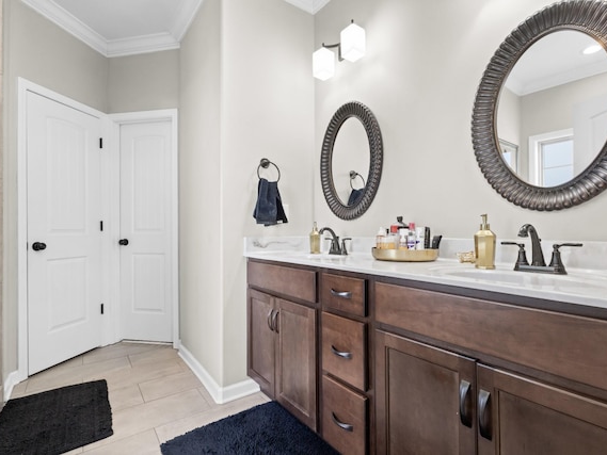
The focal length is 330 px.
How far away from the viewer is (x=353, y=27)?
201 cm

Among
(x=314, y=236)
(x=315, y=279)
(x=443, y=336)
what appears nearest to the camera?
(x=443, y=336)

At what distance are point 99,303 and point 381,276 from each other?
2862mm

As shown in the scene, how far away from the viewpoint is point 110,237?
3.15m

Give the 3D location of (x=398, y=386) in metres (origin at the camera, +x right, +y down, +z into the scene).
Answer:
(0.33, 0.54, 1.14)

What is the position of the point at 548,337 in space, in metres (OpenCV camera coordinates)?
(0.57, 0.26, 0.77)

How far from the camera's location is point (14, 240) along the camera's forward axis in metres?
2.41

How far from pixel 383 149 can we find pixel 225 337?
1.51 metres

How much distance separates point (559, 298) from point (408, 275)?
17.0 inches

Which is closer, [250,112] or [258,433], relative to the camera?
[258,433]

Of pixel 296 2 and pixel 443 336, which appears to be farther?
pixel 296 2

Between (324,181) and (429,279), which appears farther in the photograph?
(324,181)

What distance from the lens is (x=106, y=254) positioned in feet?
10.3

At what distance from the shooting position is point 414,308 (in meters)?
1.10

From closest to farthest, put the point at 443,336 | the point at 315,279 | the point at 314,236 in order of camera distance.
the point at 443,336 < the point at 315,279 < the point at 314,236

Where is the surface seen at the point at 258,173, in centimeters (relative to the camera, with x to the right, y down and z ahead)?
(-30, -37, 226)

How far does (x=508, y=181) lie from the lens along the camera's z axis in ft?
4.59

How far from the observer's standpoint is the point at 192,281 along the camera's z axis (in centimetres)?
270

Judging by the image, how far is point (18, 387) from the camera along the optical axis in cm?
232

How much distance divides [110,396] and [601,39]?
303 centimetres

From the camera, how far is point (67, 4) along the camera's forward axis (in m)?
2.63

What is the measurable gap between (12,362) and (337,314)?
241 centimetres

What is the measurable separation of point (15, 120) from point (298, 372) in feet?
8.58
